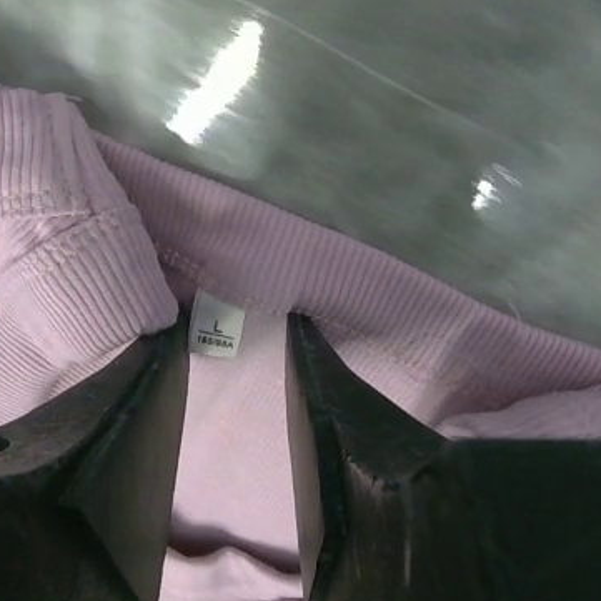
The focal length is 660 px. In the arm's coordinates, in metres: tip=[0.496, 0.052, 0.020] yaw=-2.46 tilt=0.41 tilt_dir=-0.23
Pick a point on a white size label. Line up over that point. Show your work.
White size label: pixel (217, 323)
Going straight down, the gripper lands at: (236, 322)
Gap right in the image ≈ -0.005 m
Gap up in the image ≈ -0.001 m
Image right, in the arm's axes = (cos(yaw), sin(yaw)) = (cos(-2.46), sin(-2.46)) = (-0.777, -0.630)
Image up, in the arm's axes = (-sin(yaw), cos(yaw)) = (0.630, -0.777)
Move = gap right · image right + gap up · image up = -0.005 · (-0.777, -0.630) + (-0.001) · (0.630, -0.777) = (0.003, 0.004) m
Target = tip + move = (0.496, 0.052) + (0.003, 0.004) = (0.499, 0.056) m
Distance to move = √(0.003² + 0.004²) = 0.005 m
Lined up before moving (within 0.02 m)? 0.005 < 0.02, so yes
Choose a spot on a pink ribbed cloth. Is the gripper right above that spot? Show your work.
Pink ribbed cloth: pixel (47, 242)
Going straight down, the gripper lands at: (236, 322)
Gap right in the image ≈ -0.035 m
Gap up in the image ≈ 0.025 m
Image right, in the arm's axes = (cos(yaw), sin(yaw)) = (cos(-2.46), sin(-2.46)) = (-0.777, -0.630)
Image up, in the arm's axes = (-sin(yaw), cos(yaw)) = (0.630, -0.777)
Move = gap right · image right + gap up · image up = -0.035 · (-0.777, -0.630) + 0.025 · (0.630, -0.777) = (0.043, 0.003) m
Target = tip + move = (0.496, 0.052) + (0.043, 0.003) = (0.539, 0.055) m
Distance to move = √(0.043² + 0.003²) = 0.043 m
Lined up (within 0.02 m)? 0.043 ≥ 0.02, so no
